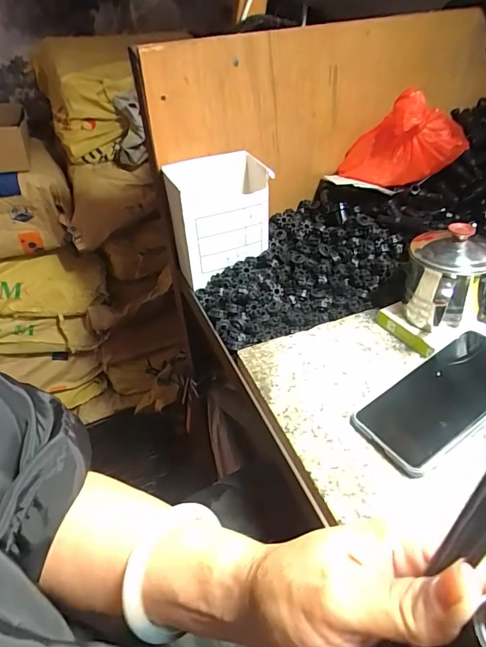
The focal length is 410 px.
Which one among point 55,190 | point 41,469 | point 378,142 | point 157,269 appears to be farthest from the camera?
point 157,269

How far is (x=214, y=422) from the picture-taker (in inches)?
33.13

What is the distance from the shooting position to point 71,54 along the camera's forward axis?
1064mm

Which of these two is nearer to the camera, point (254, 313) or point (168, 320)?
point (254, 313)

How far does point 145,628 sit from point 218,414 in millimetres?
618

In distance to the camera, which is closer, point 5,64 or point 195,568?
point 195,568

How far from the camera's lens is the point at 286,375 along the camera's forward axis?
0.420 metres

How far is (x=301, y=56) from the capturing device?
0.499 meters

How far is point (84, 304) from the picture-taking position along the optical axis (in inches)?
40.69

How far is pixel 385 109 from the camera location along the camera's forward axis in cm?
59.2

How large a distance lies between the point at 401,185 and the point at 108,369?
97.3cm

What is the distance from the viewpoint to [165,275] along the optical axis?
108.5cm

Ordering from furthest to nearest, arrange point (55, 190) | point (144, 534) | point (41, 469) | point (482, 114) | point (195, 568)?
point (55, 190) → point (482, 114) → point (41, 469) → point (144, 534) → point (195, 568)

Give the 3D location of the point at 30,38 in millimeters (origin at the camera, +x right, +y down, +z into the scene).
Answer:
(-575, -772, 1123)

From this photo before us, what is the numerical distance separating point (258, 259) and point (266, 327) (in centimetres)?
10.9

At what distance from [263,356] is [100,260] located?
76.6 centimetres

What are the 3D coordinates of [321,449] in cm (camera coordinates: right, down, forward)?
(6.6, 10.7, 35.0)

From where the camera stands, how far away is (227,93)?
476mm

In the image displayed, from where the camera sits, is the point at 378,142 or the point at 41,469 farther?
the point at 378,142

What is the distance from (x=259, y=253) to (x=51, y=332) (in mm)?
740

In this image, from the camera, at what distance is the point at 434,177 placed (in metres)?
0.613

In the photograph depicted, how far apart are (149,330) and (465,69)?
961 mm

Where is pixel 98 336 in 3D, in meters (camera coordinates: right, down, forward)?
(-0.391, 0.036, 1.122)
